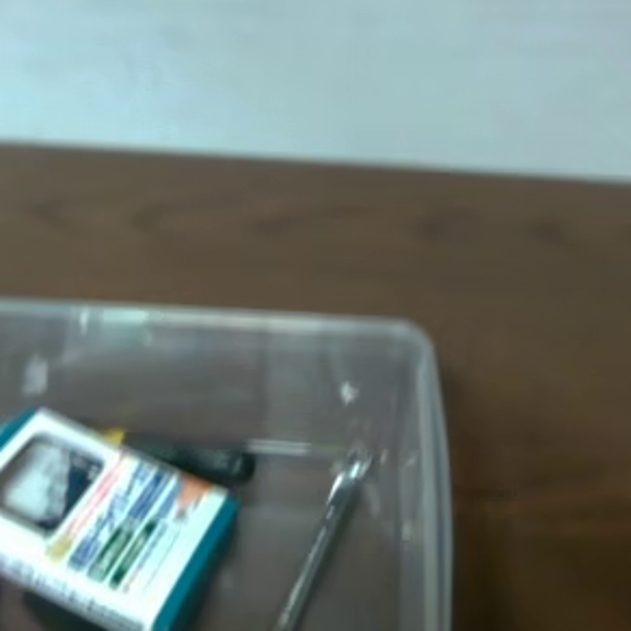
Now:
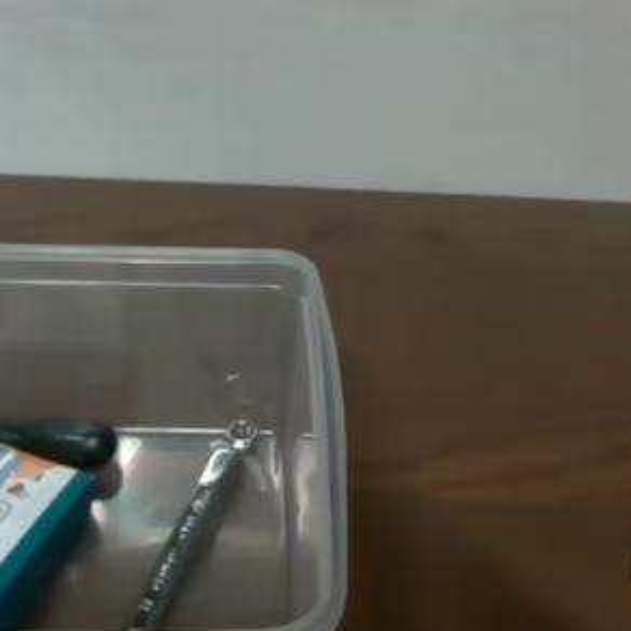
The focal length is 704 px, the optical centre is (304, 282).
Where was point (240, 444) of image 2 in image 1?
[358, 470]
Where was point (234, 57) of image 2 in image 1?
[355, 46]
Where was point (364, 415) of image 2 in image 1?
[466, 438]
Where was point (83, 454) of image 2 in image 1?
[230, 477]
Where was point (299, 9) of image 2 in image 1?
[422, 1]
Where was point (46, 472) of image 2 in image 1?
[202, 498]
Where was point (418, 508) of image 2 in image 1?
[509, 538]
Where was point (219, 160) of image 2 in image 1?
[336, 141]
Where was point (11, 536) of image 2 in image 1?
[181, 559]
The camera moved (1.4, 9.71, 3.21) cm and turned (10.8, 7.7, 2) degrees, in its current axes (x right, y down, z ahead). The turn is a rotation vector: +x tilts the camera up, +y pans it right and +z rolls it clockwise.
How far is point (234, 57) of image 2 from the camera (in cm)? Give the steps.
Match in image 1: (355, 46)
Lens distortion: small
Corrected for the turn = (355, 46) rotated by (-10.8, -7.7, -2) degrees = (254, 187)
Disparity in y = 187 − 57 = 130 px
Pixels from centre = 187 − 282 = -95 px
Depth = (focal length × move down − pixels from centre × move ahead) ÷ disparity = (704 × 9.71 − (-95) × 3.21) ÷ 130 = (6835.84 − (-304.95)) ÷ 130 = 7140.79 ÷ 130 = 54.9 cm
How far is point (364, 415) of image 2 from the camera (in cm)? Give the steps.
Match in image 1: (466, 438)
Lens distortion: small
Corrected for the turn = (466, 438) rotated by (-10.8, -7.7, -2) degrees = (383, 575)
Disparity in y = 575 − 415 = 160 px
Pixels from centre = 575 − 282 = 293 px
Depth = (focal length × move down − pixels from centre × move ahead) ÷ disparity = (704 × 9.71 − 293 × 3.21) ÷ 160 = (6835.84 − 940.53) ÷ 160 = 5895.31 ÷ 160 = 36.8 cm
